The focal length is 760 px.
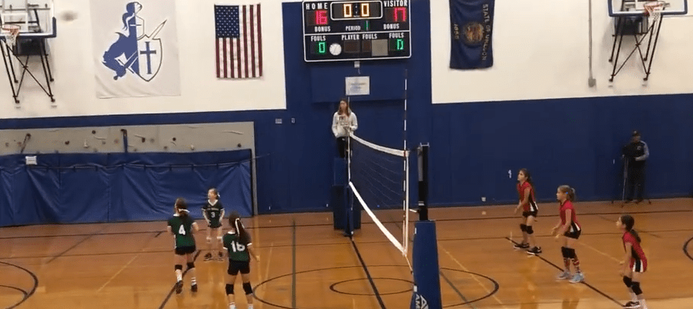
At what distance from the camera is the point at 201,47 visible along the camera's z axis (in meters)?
23.7

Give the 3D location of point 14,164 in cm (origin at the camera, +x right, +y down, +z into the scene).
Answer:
(-998, 30, 2275)

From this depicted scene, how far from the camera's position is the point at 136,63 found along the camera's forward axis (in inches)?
928

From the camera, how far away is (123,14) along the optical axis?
2352 cm

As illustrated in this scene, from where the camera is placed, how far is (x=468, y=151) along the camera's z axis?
79.8 feet

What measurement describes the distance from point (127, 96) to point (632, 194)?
16165 mm

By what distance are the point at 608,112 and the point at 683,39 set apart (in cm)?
325

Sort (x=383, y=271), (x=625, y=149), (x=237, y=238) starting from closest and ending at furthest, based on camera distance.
(x=237, y=238) → (x=383, y=271) → (x=625, y=149)

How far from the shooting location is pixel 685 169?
24546mm

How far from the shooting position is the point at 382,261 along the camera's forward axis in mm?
15545

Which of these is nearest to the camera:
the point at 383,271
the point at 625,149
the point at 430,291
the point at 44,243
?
the point at 430,291

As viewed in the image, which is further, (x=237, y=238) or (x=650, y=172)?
(x=650, y=172)

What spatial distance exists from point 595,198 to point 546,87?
12.7ft

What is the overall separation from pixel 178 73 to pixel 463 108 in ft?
29.5

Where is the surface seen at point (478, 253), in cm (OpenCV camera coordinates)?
(282, 211, 1634)

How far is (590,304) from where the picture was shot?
11759 mm

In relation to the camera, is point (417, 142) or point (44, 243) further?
point (417, 142)

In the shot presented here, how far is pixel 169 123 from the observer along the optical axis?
23.8 m

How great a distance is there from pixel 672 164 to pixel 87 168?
18.3m

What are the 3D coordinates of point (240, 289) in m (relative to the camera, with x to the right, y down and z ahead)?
(-1.87, 2.38, 13.40)

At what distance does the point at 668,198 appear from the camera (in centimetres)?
2454

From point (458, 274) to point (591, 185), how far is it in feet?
38.8
